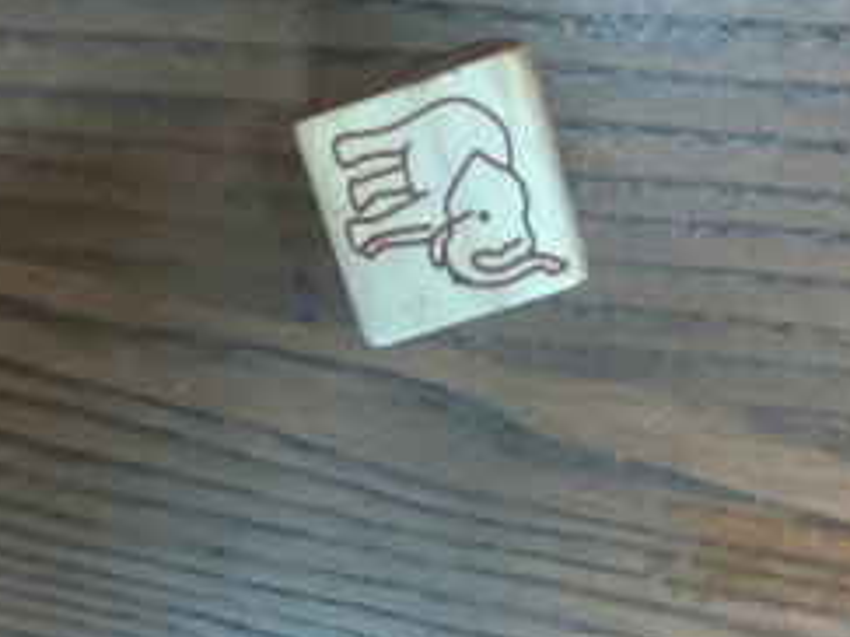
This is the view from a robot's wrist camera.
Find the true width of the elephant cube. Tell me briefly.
Maybe 2.9 cm.
